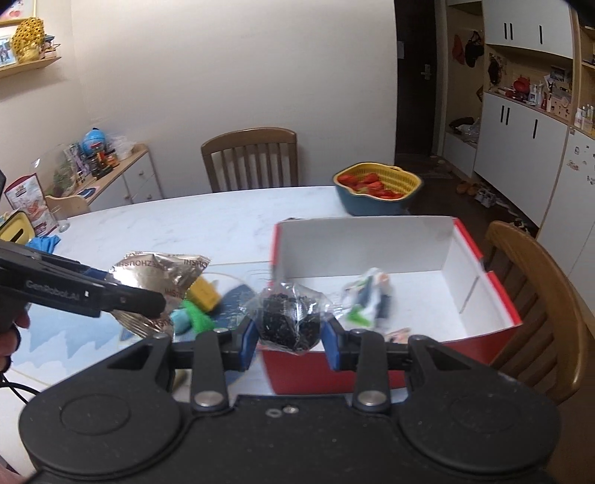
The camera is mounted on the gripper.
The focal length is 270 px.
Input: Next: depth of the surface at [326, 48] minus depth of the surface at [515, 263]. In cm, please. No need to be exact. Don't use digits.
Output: fifty-four centimetres
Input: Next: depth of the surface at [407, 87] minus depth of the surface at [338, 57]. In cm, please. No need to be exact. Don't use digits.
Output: one hundred thirty-eight centimetres
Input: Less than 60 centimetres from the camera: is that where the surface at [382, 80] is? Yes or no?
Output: no
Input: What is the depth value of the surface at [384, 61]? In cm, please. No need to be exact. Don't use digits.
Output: one hundred five centimetres
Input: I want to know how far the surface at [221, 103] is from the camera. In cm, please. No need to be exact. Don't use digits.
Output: one hundred seventeen centimetres
